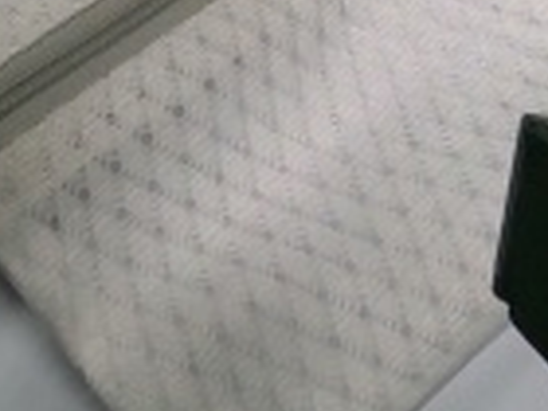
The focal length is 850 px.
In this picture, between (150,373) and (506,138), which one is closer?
(150,373)

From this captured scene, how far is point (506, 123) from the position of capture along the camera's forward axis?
15.8 cm

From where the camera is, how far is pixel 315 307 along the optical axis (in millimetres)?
142

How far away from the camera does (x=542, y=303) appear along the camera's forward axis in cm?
10.4

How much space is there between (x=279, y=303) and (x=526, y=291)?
46mm

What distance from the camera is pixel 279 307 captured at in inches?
5.55

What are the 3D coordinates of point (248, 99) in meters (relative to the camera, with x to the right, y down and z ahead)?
(-0.005, -0.019, 0.149)

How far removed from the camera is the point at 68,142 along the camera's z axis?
0.141 meters

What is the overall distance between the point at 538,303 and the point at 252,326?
0.050m

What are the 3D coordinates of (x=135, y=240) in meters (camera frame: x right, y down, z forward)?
(-0.023, 0.006, 0.139)

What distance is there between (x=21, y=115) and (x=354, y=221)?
5.9 cm

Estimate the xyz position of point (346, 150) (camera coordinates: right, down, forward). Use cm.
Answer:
(1.2, -1.0, 15.1)

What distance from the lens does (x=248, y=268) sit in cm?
14.2

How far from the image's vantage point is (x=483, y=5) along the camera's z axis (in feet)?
0.539

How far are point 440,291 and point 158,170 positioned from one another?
0.051m

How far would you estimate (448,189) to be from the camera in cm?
15.2

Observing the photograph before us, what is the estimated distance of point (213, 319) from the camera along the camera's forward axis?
0.455 ft

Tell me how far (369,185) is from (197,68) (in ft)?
0.118
